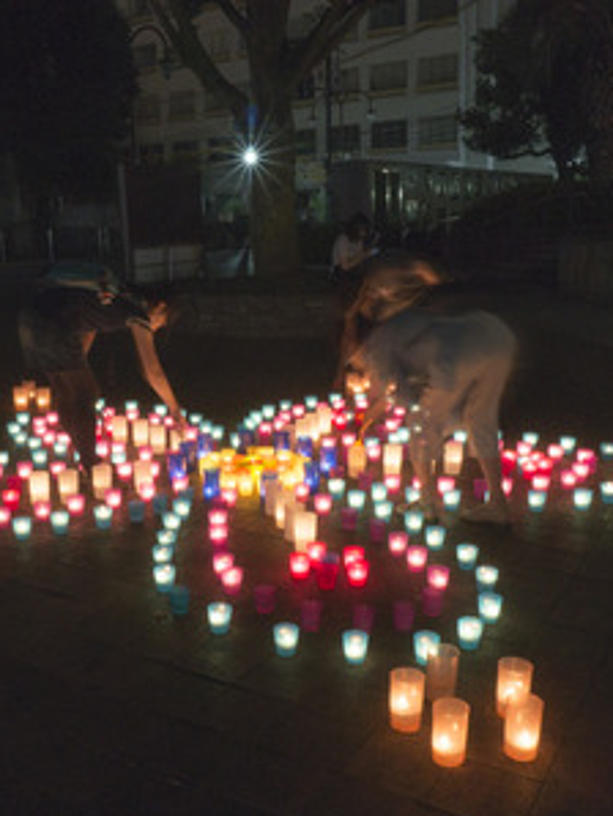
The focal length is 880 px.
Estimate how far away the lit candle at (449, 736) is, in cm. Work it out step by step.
Opposite edges: (451, 696), (447, 767)
Actual size ≈ 26.3 cm
Size in the image = √((451 − 447)² + (767 − 696)²) = 71 px
Distance = focal length × actual size / size in the image = 880 × 26.3 / 71 = 326.0 cm
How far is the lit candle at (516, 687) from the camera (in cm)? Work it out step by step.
Opposite edges: (511, 656), (504, 716)
Actual size ≈ 24.2 cm
Size in the image = √((511 − 504)² + (716 − 656)²) = 60 px
Distance = focal length × actual size / size in the image = 880 × 24.2 / 60 = 354.9 cm
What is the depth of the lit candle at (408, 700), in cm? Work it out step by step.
Opposite edges: (406, 666), (406, 733)
Actual size ≈ 26.6 cm
Size in the image = 733 − 666 = 67 px
Distance = focal length × actual size / size in the image = 880 × 26.6 / 67 = 349.4 cm
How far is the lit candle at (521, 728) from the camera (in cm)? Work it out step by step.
Opposite edges: (525, 693), (521, 762)
Actual size ≈ 25.6 cm
Size in the image = √((525 − 521)² + (762 − 693)²) = 69 px
Distance = focal length × actual size / size in the image = 880 × 25.6 / 69 = 326.5 cm
